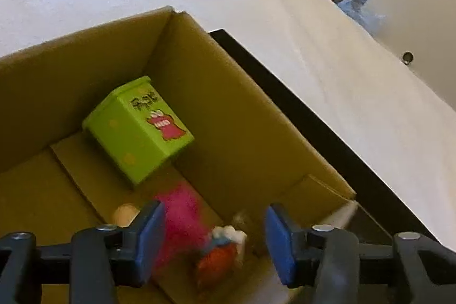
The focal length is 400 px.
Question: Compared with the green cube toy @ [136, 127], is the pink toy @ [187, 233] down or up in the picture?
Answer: down

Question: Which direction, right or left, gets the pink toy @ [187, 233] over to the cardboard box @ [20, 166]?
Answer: left

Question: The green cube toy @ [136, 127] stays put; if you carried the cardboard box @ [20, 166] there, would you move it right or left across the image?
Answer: right

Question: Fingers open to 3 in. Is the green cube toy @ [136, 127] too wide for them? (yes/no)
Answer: no

